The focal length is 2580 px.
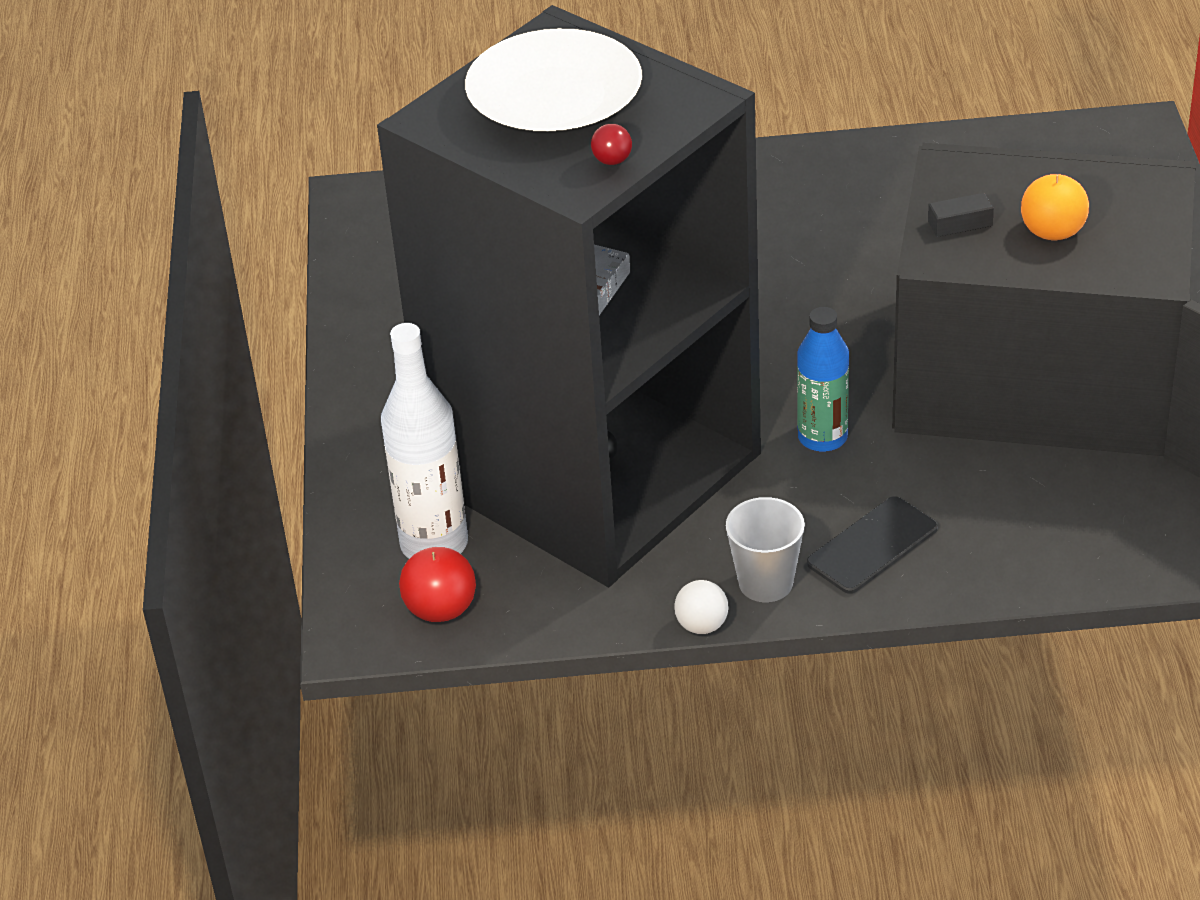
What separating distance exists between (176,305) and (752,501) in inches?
28.22

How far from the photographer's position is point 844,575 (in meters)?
2.774

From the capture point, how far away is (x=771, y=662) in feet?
12.557

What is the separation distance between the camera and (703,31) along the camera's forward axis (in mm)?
5054

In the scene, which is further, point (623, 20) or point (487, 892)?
point (623, 20)

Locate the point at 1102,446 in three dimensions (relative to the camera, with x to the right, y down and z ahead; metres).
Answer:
(0.564, -0.004, 2.901)

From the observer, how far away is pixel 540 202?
248.3 centimetres

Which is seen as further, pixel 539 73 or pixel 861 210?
pixel 861 210

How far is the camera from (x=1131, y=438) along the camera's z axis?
2885 mm

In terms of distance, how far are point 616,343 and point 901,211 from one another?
685 millimetres

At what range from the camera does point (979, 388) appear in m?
2.878

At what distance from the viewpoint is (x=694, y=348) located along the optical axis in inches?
113.36

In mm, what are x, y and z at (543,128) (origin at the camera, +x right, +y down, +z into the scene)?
(-55, -315, 2535)

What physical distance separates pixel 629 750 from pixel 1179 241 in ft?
4.145

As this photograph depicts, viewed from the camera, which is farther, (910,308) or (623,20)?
(623,20)

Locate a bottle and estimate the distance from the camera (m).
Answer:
[823, 384], 2.861 m

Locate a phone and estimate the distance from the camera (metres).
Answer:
[872,544], 2.806 metres

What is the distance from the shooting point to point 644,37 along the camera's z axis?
5050 millimetres

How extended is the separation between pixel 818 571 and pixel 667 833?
92.5cm
